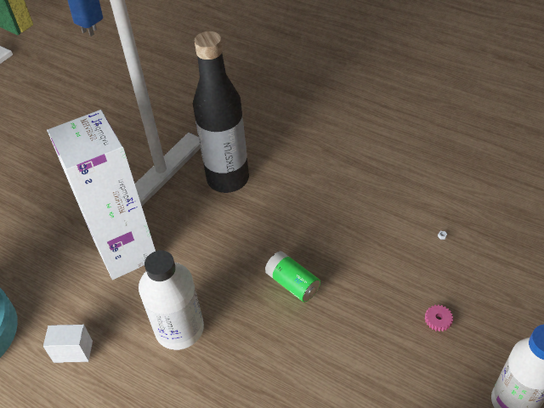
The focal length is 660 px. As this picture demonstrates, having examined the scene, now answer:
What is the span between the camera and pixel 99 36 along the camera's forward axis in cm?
114.9

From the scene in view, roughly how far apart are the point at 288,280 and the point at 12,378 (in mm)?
331

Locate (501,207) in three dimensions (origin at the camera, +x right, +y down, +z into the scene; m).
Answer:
(0.301, 0.005, 0.862)

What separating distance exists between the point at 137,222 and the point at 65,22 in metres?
0.582

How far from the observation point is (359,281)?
2.621 ft

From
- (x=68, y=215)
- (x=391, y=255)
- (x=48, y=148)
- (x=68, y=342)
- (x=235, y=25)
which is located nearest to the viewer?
(x=68, y=342)

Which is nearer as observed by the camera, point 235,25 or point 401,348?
point 401,348

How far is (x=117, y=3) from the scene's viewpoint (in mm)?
709

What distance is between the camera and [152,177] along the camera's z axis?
2.988ft

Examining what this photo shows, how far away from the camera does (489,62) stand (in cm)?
105.5

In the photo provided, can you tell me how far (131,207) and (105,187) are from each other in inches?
1.96

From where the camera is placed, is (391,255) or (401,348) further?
(391,255)

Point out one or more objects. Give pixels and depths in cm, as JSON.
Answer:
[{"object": "box", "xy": [104, 190], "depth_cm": 70.9}, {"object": "bottle", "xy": [218, 119], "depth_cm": 79.8}, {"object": "block", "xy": [68, 343], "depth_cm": 71.9}]

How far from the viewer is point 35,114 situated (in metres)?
1.026

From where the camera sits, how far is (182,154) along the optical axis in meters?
0.937

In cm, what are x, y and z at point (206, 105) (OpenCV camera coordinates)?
(-7.8, -11.8, 79.0)

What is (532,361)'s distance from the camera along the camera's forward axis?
0.602 metres
